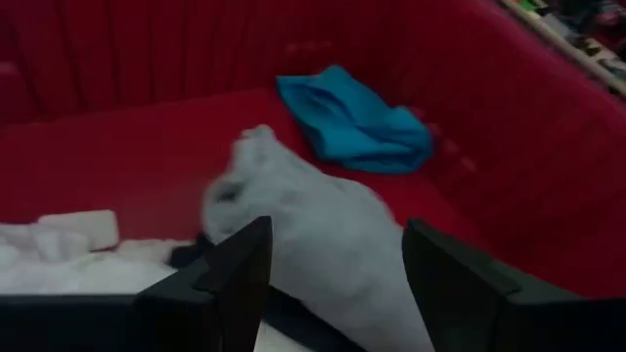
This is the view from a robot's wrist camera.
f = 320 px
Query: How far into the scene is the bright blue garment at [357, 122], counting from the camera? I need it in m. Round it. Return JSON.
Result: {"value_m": 0.38}
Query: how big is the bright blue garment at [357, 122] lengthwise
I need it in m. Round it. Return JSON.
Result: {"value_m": 0.22}
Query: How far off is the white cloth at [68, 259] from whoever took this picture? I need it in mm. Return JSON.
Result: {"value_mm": 188}
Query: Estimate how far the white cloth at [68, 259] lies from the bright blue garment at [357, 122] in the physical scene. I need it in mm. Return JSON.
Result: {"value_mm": 301}
